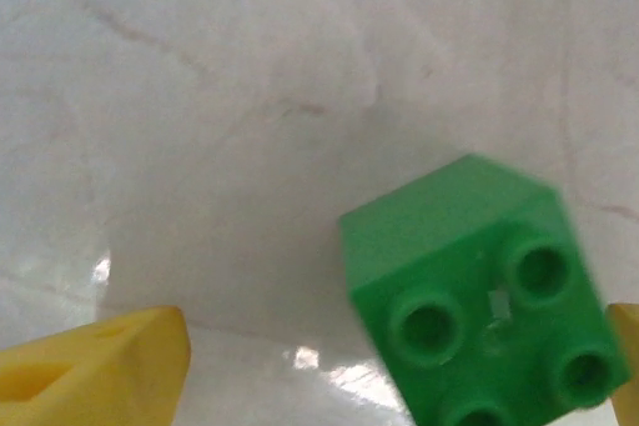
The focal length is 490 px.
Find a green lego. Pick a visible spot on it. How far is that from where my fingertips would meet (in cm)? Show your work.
Where the fingertips would meet: pixel (392, 332), depth ≈ 9.3 cm
Green lego: pixel (472, 291), depth ≈ 6.5 cm
Forward = object depth - fingertip depth = 6.5 - 9.3 = -2.8 cm
Right of the fingertips ≈ 1.0 cm
Down from the fingertips ≈ -1.6 cm
Total distance = √(forward² + right² + down²) = √((-2.8)² + 1.0² + (-1.6)²) = 3.4 cm
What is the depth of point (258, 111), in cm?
9.6
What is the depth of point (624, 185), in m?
0.107
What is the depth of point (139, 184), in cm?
9.5
